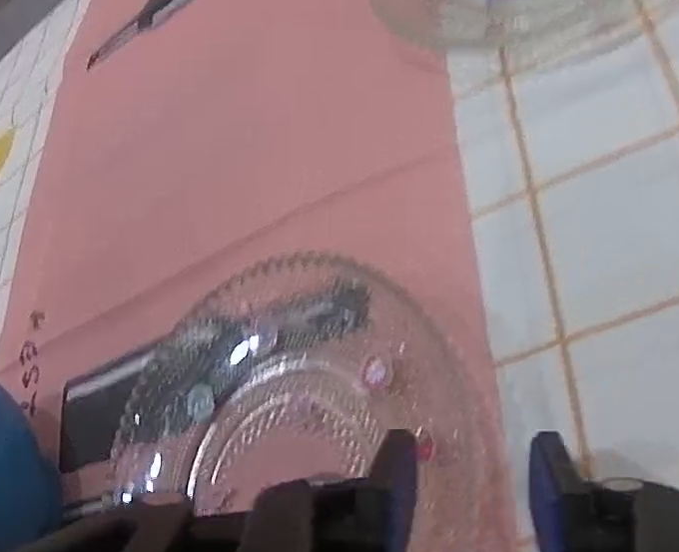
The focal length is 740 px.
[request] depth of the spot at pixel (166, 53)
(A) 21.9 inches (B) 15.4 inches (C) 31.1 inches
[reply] B
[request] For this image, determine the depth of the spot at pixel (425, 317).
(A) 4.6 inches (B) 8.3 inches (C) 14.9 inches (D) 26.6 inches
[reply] B
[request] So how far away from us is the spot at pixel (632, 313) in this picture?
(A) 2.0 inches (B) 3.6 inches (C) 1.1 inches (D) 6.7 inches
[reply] D
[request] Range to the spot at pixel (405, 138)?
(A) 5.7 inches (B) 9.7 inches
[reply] B
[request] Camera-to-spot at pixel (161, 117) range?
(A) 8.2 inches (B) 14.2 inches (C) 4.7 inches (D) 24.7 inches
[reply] B
